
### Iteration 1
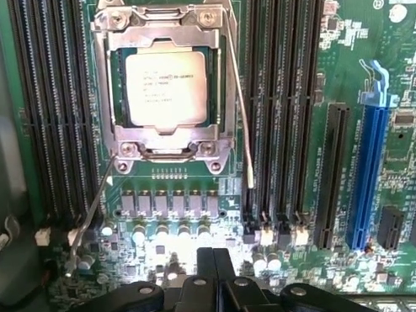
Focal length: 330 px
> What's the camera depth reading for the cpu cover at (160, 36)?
17.0 cm
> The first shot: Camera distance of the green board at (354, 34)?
17.9 cm
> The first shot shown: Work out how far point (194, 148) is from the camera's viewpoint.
19.3 cm

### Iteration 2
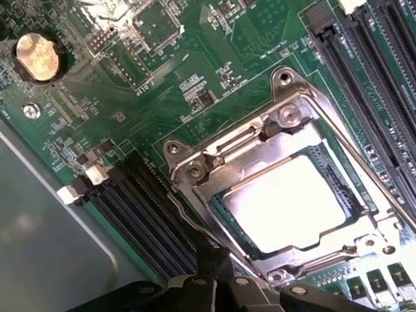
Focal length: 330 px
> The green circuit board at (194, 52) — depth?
13.1 cm
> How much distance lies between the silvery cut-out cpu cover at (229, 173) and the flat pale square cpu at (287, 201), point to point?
2.8 cm
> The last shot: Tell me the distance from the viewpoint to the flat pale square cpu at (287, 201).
14.4 cm
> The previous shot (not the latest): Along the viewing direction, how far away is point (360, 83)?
18.7 cm
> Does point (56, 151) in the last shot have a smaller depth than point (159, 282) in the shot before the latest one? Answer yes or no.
yes
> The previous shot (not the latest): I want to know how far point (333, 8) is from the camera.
17.4 cm
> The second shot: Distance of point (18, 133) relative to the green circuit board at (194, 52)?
9.7 cm
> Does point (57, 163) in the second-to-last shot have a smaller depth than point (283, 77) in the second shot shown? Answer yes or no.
no
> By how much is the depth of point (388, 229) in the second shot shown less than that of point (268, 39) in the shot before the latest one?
2.6 cm
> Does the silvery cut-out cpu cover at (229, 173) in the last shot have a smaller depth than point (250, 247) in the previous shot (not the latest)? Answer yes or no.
yes
